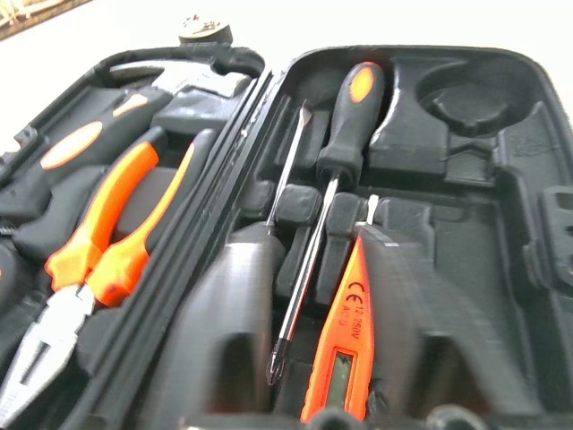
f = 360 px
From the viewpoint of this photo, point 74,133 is 8.0 in away.
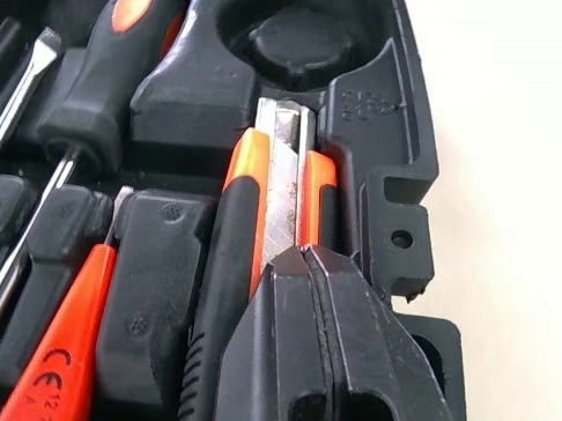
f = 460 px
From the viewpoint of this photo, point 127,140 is 5.3 in away.
